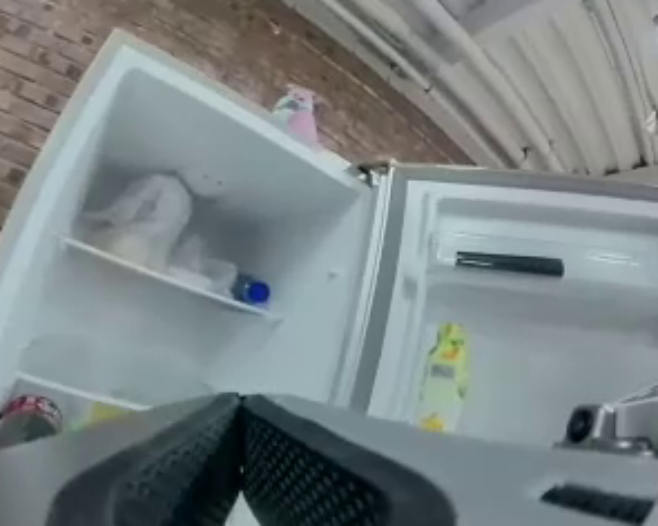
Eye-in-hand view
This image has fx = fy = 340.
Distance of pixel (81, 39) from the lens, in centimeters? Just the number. 74.8
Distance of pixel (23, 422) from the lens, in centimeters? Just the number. 36.8
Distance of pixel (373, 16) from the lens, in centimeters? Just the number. 137.6
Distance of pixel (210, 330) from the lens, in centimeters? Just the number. 85.0
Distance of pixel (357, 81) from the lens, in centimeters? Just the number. 161.6
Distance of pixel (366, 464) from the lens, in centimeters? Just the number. 7.1
